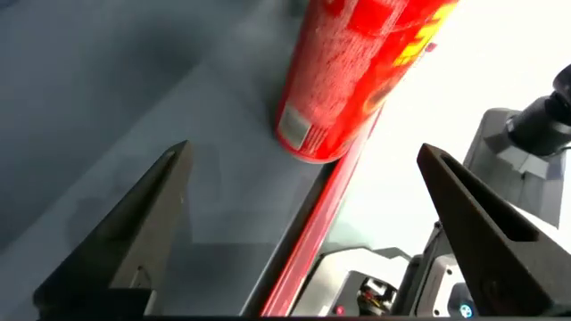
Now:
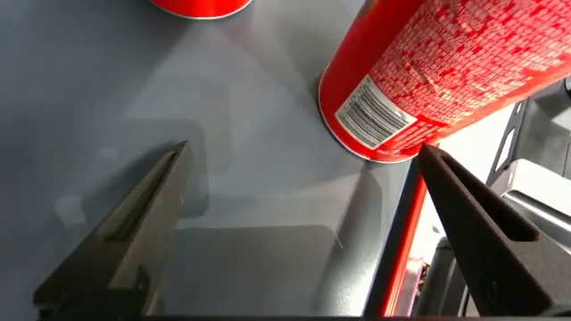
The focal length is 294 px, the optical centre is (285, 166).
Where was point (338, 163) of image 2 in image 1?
[279, 157]
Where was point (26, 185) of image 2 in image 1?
[94, 152]
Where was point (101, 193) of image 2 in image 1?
[134, 160]
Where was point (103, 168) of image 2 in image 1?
[137, 147]
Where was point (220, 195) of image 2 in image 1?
[203, 168]
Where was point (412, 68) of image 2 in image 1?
[301, 96]
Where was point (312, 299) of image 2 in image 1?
[251, 231]
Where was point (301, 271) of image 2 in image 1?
[246, 215]
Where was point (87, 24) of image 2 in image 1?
[139, 69]
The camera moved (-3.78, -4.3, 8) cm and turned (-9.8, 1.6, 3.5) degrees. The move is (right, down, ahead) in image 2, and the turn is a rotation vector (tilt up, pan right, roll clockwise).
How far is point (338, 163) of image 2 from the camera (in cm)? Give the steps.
Match in image 1: (279, 157)
Lens distortion: small
With the camera's turn undone = (279, 157) rotated by (9.8, -1.6, -3.5) degrees = (268, 107)
Shift in x = 268 - 338 = -70 px
Pixels from centre = 268 - 285 = -17 px
Depth = (focal length · move right - pixels from centre · move ahead) / shift = (294 · (-3.78) - (-17) · 8) / (-70) = (-1111.32 - (-136)) / (-70) = -975.32 / (-70) = 13.9 cm
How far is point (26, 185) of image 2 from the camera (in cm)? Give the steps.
Match in image 1: (94, 152)
Lens distortion: small
With the camera's turn undone = (94, 152) rotated by (9.8, -1.6, -3.5) degrees = (76, 113)
Shift in y = 113 - 185 = -72 px
Pixels from centre = 113 - 166 = -53 px
Depth = (focal length · move down - pixels from centre · move ahead) / shift = (294 · (-4.3) - (-53) · 8) / (-72) = (-1264.2 - (-424)) / (-72) = -840.2 / (-72) = 11.7 cm
